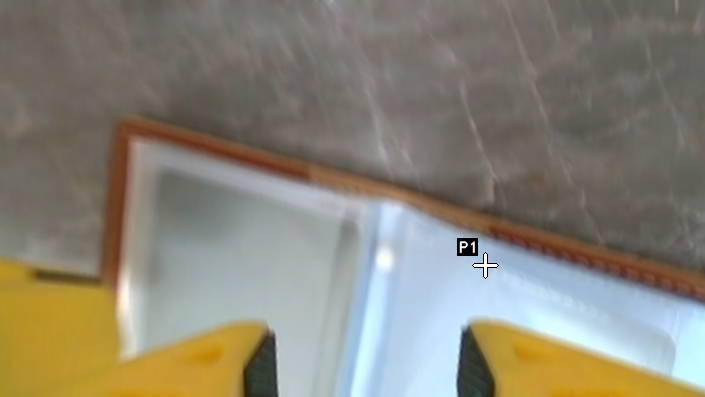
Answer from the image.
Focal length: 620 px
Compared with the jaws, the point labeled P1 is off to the right.
